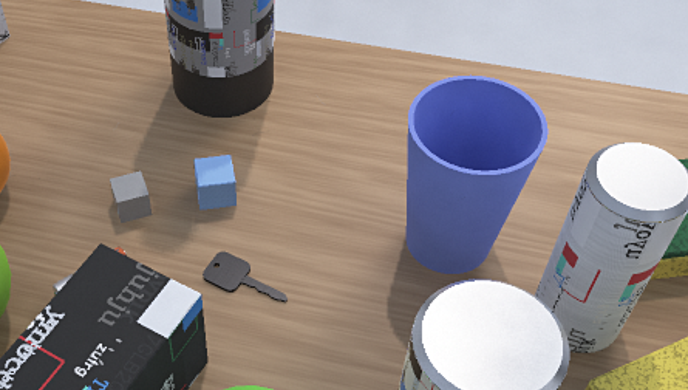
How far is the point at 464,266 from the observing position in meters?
0.616

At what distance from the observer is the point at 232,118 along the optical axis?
0.699m

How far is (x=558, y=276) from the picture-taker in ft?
1.811

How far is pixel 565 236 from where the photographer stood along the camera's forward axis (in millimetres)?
537

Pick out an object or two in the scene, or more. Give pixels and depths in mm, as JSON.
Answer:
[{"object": "box", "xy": [87, 387], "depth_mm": 468}, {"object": "cup", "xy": [473, 140], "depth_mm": 609}]

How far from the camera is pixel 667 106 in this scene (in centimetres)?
73.1

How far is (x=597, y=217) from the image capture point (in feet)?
1.647

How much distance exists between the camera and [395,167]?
2.222 ft
